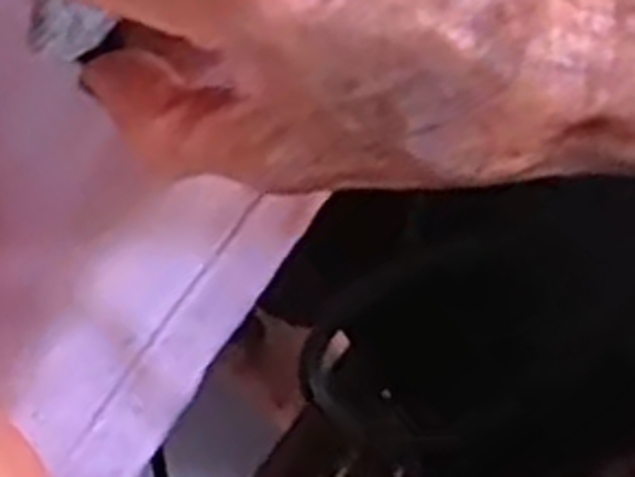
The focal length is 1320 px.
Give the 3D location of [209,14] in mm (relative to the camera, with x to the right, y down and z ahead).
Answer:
(-20, -43, 252)

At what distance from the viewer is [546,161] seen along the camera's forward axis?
0.921ft

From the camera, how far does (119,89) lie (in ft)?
1.003

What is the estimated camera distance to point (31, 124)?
31.8cm

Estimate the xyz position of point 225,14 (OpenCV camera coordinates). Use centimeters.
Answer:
(-1.7, -4.3, 25.0)

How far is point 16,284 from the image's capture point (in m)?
0.309

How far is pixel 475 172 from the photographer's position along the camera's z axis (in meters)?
0.277

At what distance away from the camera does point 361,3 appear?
25.1cm

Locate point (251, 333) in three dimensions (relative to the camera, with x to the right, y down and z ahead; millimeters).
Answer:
(-38, 53, 746)

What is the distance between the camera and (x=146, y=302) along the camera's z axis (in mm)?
328

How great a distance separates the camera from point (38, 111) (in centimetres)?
31.8

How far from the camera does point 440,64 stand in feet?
0.861

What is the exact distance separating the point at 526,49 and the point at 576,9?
18mm

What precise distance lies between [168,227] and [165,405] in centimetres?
4.8
